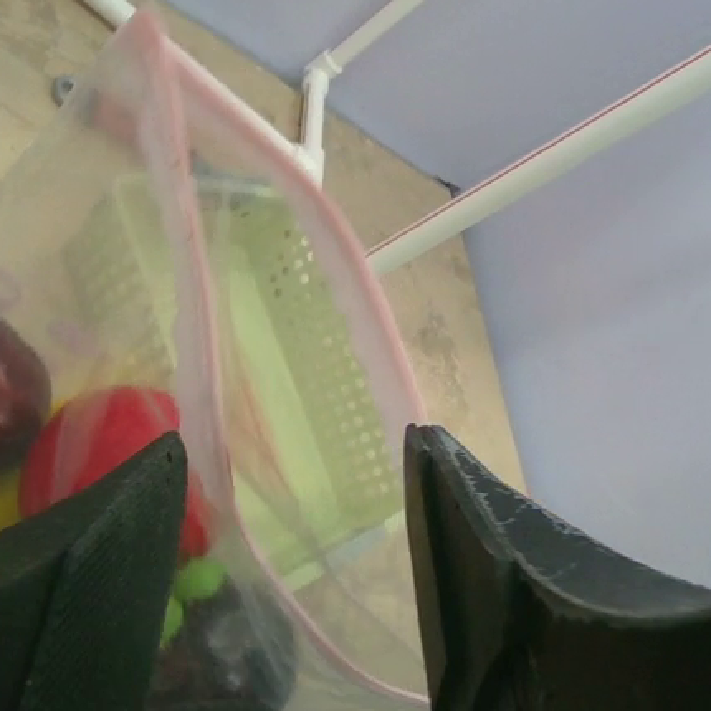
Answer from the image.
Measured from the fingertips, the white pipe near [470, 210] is 0.428 m away.
